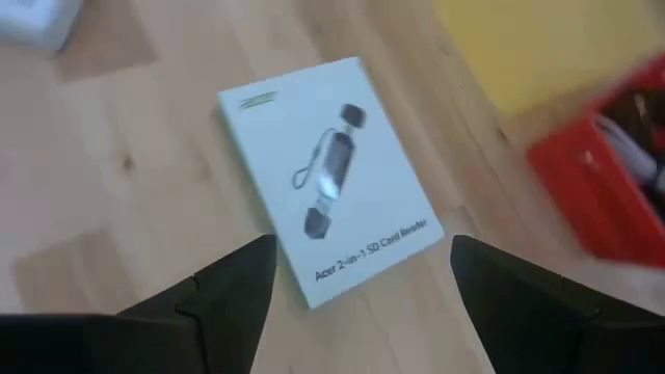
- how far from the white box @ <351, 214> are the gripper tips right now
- Approx. 6.1 centimeters
